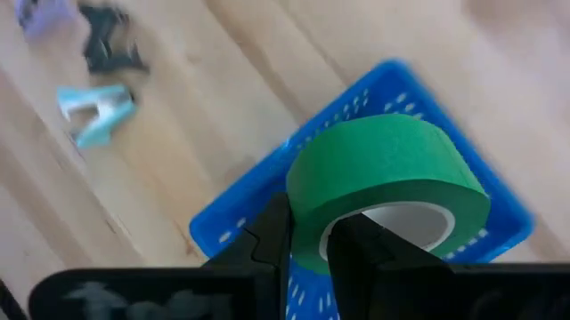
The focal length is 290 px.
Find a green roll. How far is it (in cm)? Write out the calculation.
Location: (380, 168)
Opposite edges: (291, 203), (474, 176)
Size in the image = sqrt((474 - 291)**2 + (203 - 176)**2) = 185 px
True size ~ 5.4 cm
Depth = focal length * true size / size in the image = 290 * 5.4 / 185 = 8.5 cm
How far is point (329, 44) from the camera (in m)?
0.207
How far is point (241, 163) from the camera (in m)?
0.226
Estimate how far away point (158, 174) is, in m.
0.240
